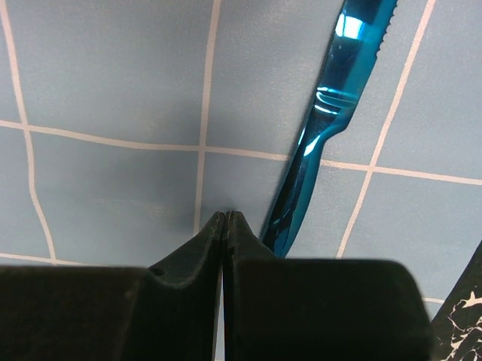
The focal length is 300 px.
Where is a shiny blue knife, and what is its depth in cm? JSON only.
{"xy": [364, 19], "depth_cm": 11.2}
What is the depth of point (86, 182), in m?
0.15
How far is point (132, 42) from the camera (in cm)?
11.7
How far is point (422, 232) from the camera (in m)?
0.16
